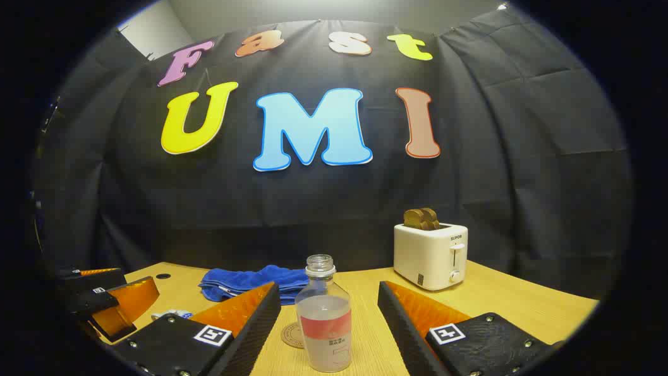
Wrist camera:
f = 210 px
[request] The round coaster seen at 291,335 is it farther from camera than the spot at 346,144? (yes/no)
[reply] no
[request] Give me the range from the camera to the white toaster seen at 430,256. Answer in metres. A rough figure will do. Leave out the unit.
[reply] 0.37
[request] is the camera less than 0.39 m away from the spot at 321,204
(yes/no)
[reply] no
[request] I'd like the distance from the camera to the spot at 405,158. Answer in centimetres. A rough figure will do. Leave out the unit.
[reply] 61
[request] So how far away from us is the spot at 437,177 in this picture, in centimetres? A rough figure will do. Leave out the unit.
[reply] 61
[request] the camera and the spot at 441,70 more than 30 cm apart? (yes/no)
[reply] yes
